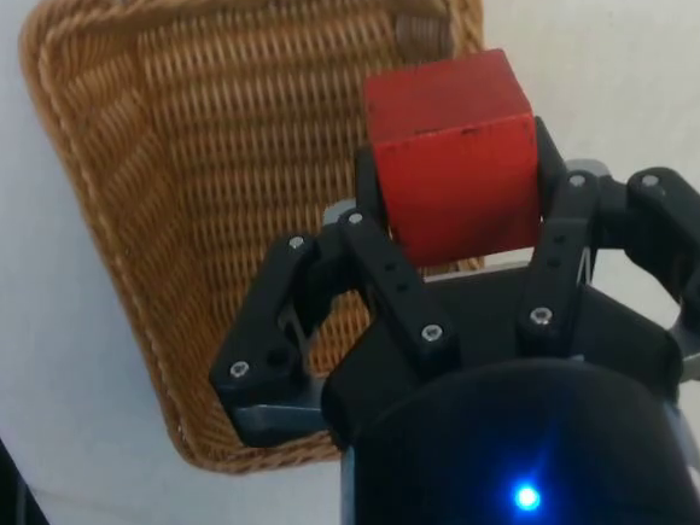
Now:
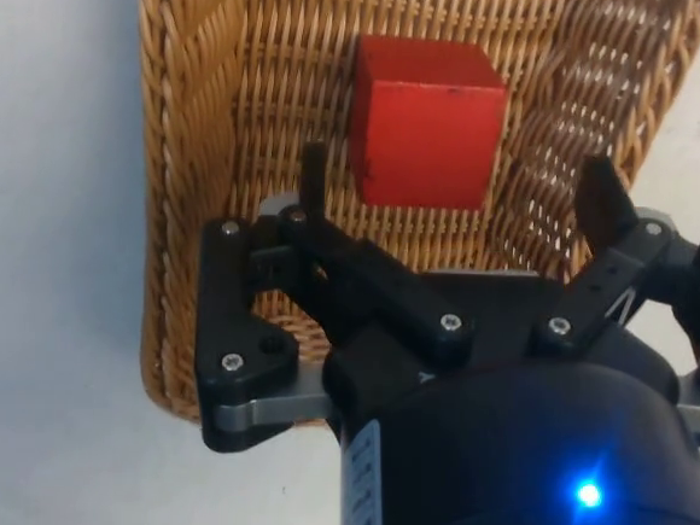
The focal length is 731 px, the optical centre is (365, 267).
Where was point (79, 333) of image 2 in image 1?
[147, 415]
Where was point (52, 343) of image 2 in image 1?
[131, 425]
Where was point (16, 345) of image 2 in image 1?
[107, 431]
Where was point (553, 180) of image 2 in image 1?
hidden
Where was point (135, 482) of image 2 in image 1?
[225, 517]
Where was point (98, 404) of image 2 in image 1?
[178, 463]
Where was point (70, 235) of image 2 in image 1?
[118, 349]
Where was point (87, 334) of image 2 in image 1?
[153, 415]
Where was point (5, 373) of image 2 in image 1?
[106, 451]
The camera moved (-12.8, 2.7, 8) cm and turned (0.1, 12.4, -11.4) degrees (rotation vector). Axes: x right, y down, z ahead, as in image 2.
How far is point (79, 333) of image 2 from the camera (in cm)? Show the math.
In image 1: (147, 415)
Lens distortion: small
With the camera's turn undone = (147, 415) rotated by (-0.1, -12.4, 11.4) degrees = (-68, 364)
Parallax in x = -68 − 79 = -147 px
Pixels from centre = -68 − 365 = -433 px
Depth = (focal length × move right − pixels from centre × move ahead) / parallax = (731 × (-12.8) − (-433) × 8) / (-147) = (-9356.8 − (-3464)) / (-147) = -5892.8 / (-147) = 40.1 cm
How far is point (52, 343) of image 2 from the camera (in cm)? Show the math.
In image 1: (131, 425)
Lens distortion: small
With the camera's turn undone = (131, 425) rotated by (-0.1, -12.4, 11.4) degrees = (-90, 372)
Parallax in x = -90 − 52 = -142 px
Pixels from centre = -90 − 365 = -455 px
Depth = (focal length × move right − pixels from centre × move ahead) / parallax = (731 × (-12.8) − (-455) × 8) / (-142) = (-9356.8 − (-3640)) / (-142) = -5716.8 / (-142) = 40.3 cm
